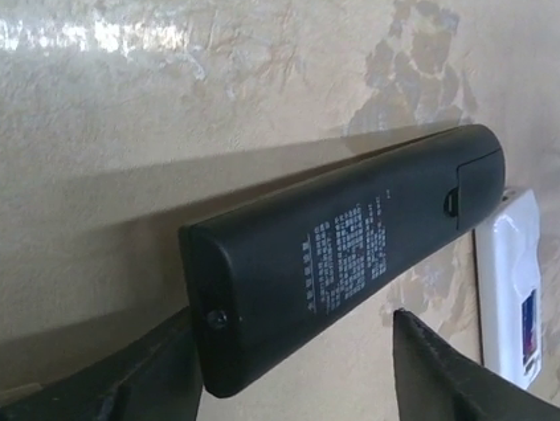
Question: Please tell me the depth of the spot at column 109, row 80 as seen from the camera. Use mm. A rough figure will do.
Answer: The camera is 137 millimetres from the spot at column 109, row 80.

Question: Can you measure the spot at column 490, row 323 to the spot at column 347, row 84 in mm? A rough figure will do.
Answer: That's roughly 171 millimetres.

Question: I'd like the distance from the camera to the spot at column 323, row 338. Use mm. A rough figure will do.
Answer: Somewhere near 204 millimetres.

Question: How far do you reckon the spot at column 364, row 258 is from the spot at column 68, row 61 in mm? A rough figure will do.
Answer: roughly 99 millimetres

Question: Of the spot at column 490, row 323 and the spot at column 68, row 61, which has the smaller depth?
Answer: The spot at column 68, row 61 is closer.

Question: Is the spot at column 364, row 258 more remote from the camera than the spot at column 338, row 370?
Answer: No.

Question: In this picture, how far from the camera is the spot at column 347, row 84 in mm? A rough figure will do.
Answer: It's roughly 193 millimetres from the lens.

